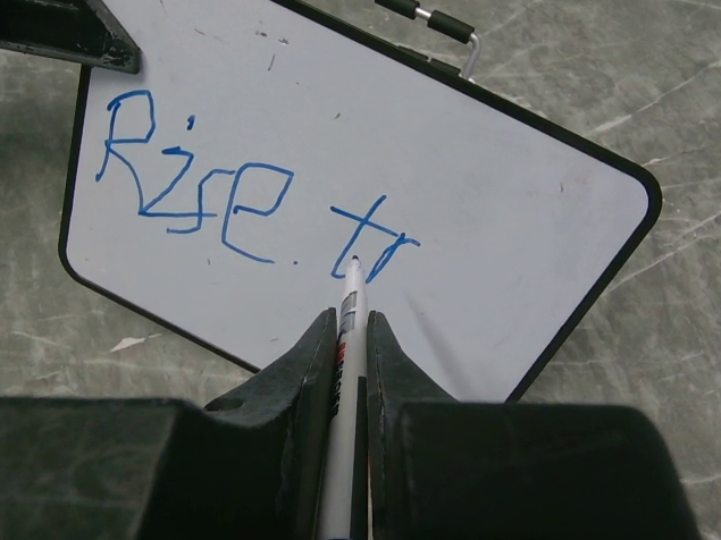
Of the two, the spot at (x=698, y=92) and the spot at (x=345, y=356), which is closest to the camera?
spot at (x=345, y=356)
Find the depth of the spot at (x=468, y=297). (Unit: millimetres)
242
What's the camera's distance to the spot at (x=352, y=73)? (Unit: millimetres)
216
